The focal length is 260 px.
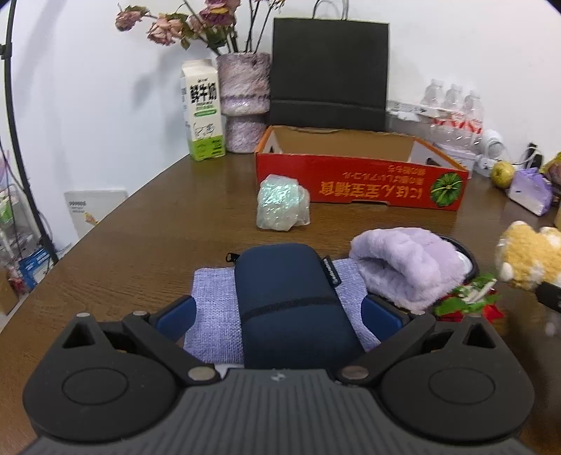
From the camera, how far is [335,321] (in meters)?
0.151

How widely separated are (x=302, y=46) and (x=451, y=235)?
0.462 meters

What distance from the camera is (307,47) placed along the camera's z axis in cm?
44.6

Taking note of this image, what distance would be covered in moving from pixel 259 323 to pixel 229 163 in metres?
0.436

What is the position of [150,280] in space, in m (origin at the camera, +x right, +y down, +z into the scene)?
(-0.125, 0.047, 0.231)

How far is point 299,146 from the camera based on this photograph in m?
0.533

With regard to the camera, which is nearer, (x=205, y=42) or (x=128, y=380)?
(x=128, y=380)

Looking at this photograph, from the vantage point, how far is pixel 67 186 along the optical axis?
0.861 m

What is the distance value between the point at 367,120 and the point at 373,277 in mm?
423

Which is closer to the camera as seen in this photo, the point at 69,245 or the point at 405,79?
the point at 405,79

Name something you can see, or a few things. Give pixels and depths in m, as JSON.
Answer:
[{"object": "navy zip case", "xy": [288, 301], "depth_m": 0.162}, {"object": "lilac cloth", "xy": [216, 315], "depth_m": 0.179}]

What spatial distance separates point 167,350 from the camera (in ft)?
0.222

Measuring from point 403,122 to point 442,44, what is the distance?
291mm

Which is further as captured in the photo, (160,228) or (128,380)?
(160,228)

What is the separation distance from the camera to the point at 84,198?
34.31 inches

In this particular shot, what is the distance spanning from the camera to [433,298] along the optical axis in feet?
0.525

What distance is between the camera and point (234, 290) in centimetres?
20.2

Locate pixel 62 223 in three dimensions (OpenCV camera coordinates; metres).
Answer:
(-1.089, -0.050, 0.985)
